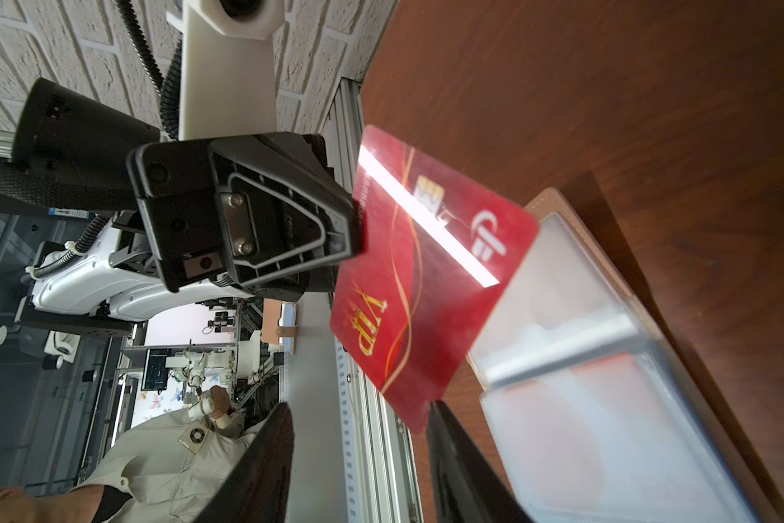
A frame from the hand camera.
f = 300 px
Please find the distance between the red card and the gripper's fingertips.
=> around 0.044 m
